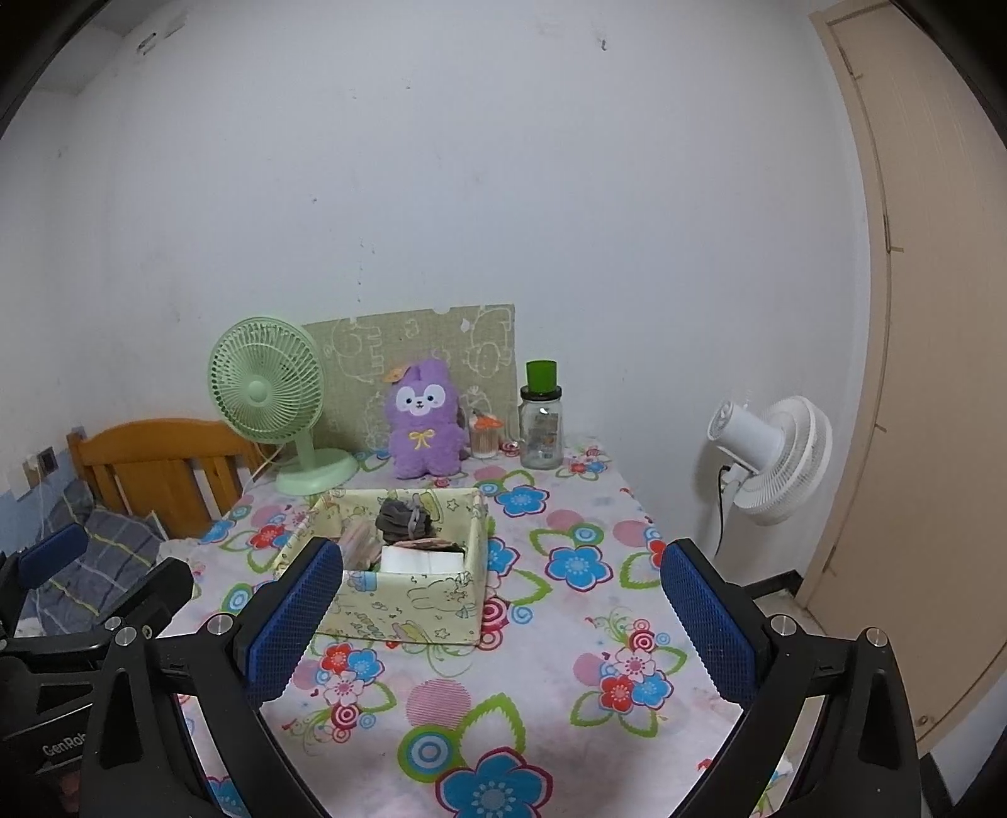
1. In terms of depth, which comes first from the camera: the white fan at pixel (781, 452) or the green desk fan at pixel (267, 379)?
The green desk fan sits closer.
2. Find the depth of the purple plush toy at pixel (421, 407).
The depth is 67.7 cm.
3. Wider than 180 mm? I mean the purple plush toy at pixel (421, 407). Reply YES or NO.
NO
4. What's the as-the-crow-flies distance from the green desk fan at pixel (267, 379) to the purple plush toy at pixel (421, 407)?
~27.3 cm
